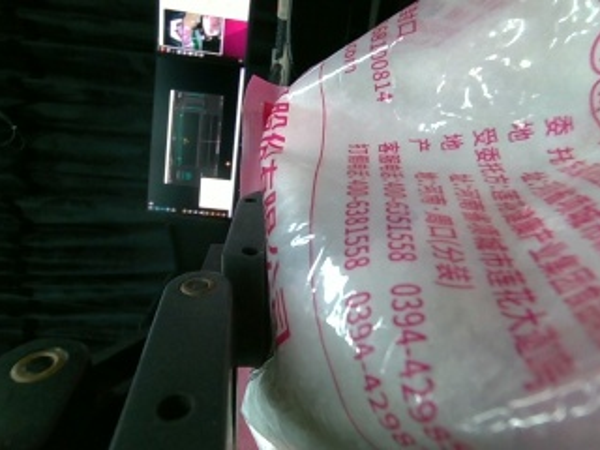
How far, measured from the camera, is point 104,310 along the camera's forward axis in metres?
2.284

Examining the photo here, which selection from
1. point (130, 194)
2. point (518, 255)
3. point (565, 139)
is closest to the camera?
point (518, 255)

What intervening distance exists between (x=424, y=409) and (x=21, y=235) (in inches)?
103.27

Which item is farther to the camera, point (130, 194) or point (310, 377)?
point (130, 194)

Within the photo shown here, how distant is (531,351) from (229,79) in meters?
1.869

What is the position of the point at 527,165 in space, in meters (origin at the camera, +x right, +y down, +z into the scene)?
(0.057, -0.015, 0.101)

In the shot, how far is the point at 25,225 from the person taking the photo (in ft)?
7.153

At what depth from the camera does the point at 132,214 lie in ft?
7.275

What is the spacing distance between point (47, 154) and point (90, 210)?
363 mm

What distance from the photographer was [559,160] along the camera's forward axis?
0.322 ft

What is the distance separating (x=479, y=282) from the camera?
0.073 meters

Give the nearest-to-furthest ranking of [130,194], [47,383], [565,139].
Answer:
[47,383] → [565,139] → [130,194]

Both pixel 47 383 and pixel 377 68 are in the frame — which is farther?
pixel 377 68

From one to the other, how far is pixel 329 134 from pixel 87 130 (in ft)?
7.715

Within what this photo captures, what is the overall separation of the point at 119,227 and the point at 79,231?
21.4cm

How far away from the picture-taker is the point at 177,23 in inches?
68.72

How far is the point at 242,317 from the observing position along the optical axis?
82 mm

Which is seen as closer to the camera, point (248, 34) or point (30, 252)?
point (248, 34)

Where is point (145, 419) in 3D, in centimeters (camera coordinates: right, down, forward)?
(-1.9, 2.4, 5.0)

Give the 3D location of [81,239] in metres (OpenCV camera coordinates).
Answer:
(-1.201, 0.077, 2.215)

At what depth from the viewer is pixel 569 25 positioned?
103mm

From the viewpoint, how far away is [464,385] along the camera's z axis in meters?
0.061

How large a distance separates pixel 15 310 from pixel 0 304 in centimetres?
8.4
